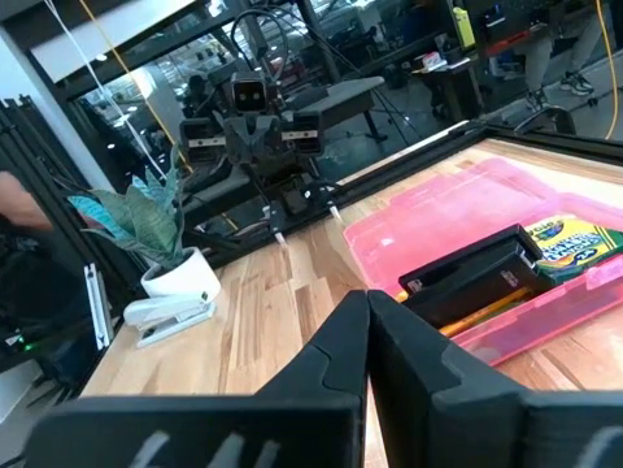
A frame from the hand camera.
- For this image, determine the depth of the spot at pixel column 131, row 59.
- about 3.413 m
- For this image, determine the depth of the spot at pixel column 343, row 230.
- about 0.656 m
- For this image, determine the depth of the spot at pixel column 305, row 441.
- about 0.035 m
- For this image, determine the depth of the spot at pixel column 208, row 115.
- about 0.560 m
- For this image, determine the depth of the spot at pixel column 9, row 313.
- about 0.792 m
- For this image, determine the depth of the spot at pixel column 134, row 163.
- about 3.694 m
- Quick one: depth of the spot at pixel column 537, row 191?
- about 0.479 m
